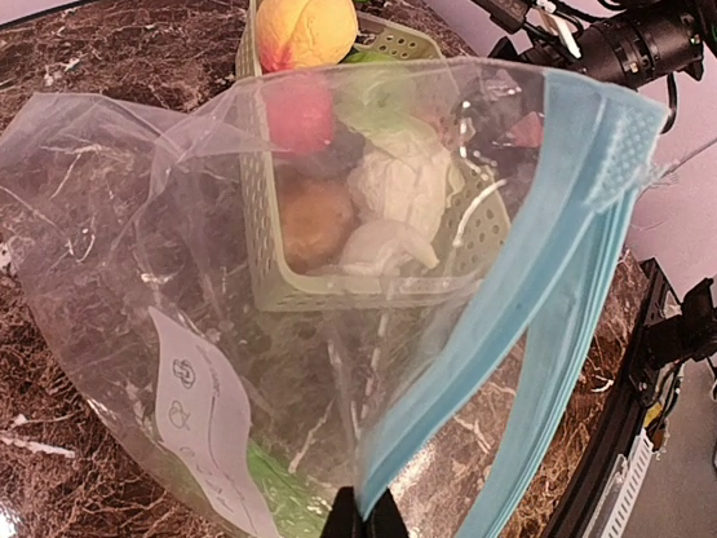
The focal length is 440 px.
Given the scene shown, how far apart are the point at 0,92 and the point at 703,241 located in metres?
0.972

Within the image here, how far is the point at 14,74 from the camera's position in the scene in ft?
0.927

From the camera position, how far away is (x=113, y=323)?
0.258m

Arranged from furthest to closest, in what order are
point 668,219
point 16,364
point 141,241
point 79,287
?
point 668,219
point 141,241
point 79,287
point 16,364

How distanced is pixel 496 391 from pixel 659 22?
33.8 centimetres

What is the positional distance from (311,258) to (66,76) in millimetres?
278

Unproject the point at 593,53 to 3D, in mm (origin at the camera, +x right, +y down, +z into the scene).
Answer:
(162, -148, 252)

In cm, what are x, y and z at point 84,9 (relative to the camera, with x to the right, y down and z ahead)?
(-28.2, -26.8, 34.2)

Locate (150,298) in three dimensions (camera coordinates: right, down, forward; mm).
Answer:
(-138, 19, 272)

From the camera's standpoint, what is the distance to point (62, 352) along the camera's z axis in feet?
0.778

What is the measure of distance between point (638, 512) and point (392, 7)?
0.788 meters

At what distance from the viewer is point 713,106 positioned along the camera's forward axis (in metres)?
0.500

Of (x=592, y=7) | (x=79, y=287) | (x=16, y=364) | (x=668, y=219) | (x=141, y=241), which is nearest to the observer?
(x=16, y=364)

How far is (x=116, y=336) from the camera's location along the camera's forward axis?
0.256 m

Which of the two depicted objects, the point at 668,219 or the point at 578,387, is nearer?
the point at 578,387

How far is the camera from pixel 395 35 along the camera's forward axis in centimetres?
42.0

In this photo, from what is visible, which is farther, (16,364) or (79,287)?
(79,287)

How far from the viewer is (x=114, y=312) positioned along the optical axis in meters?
0.261

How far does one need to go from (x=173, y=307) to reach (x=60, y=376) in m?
0.091

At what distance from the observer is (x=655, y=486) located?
1.488 ft

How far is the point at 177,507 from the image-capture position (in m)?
0.234

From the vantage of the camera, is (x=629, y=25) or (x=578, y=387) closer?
(x=629, y=25)

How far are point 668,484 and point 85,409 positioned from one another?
2.264ft
